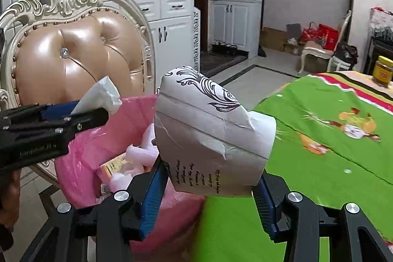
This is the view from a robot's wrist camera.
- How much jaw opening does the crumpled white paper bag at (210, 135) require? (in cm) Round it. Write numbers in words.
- Six centimetres.
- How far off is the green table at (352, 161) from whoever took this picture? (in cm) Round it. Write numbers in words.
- Twenty-six centimetres.
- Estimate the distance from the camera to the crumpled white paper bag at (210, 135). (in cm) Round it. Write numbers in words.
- Nine centimetres.
